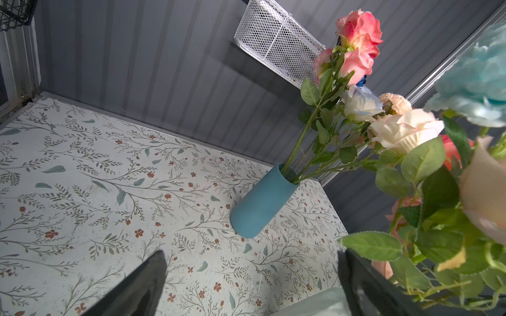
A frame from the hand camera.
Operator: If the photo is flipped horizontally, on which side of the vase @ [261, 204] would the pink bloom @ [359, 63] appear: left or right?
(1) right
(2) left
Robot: 2
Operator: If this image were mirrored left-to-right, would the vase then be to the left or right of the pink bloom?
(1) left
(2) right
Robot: 2
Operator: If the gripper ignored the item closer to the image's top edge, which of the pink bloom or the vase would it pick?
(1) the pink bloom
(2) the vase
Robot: 2
